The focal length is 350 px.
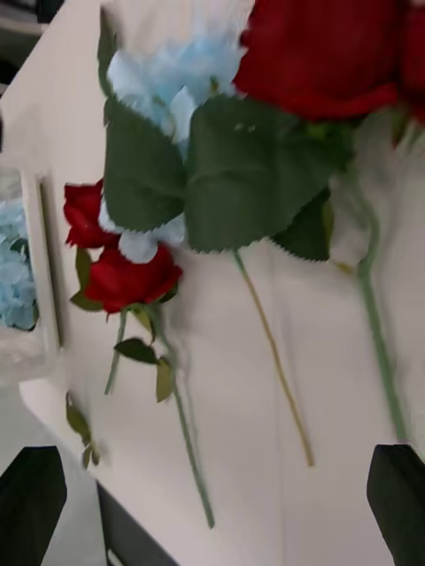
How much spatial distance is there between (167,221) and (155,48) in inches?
7.53

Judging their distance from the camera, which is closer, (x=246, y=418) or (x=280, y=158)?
(x=280, y=158)

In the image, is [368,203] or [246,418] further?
[246,418]

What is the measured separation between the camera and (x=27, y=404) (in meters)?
0.919

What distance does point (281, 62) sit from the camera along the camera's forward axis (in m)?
0.159

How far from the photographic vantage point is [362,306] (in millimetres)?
214

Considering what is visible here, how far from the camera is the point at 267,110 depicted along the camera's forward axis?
0.187 m

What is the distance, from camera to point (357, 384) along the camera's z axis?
0.223 m

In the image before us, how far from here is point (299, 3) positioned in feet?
0.486

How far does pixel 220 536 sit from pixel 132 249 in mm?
311

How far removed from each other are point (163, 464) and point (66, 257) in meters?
0.342

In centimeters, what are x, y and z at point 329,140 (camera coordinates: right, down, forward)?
(6.2, -7.4, 17.7)

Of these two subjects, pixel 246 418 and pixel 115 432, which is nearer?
pixel 246 418

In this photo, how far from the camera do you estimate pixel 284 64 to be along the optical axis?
0.518ft

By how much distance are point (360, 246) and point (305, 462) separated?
0.555 feet

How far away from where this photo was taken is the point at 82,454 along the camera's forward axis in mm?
599

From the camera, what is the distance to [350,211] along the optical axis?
211 millimetres

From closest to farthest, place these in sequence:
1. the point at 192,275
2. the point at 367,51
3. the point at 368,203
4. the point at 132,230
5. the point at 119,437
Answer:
the point at 367,51 < the point at 368,203 < the point at 132,230 < the point at 192,275 < the point at 119,437

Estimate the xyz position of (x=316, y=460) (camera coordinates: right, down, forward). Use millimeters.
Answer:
(80, 130, 255)

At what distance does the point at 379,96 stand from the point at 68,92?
454 mm

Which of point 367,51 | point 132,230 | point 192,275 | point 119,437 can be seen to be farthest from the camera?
point 119,437

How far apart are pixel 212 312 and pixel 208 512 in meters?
0.221

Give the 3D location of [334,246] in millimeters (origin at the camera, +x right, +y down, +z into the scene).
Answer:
(80, -24, 221)
